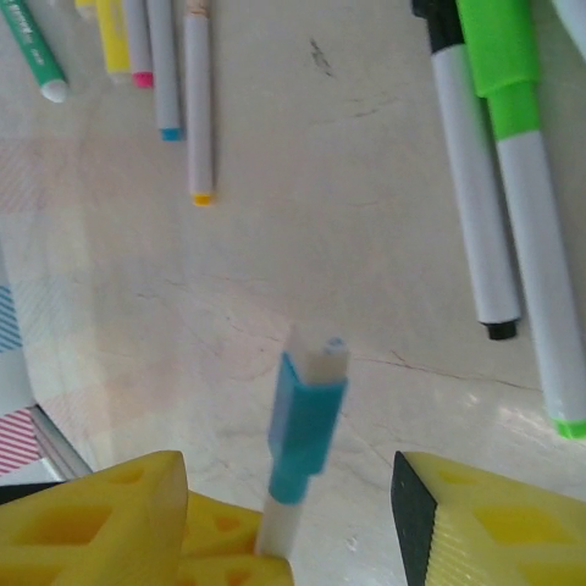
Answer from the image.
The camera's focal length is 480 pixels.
Prompt: If the pink cap at column 143, row 79 switched sides relative to the gripper, would it end up on the camera's right?
Response: yes

Prompt: Towing the yellow pen at column 112, row 39 and the green pen at column 498, row 25 away from the lens together, is the yellow pen at column 112, row 39 the trailing one?
Response: no

Prompt: In a camera frame with z pointing forward, is the z-offset from the green pen at column 498, row 25 to the pink cap at column 143, row 79 negative or positive?
Response: positive

Prompt: If you guide a person facing the camera toward the pink cap at column 143, row 79 by clock directions, with 12 straight ahead, is it closer to 3 o'clock or 9 o'clock?
Response: 3 o'clock

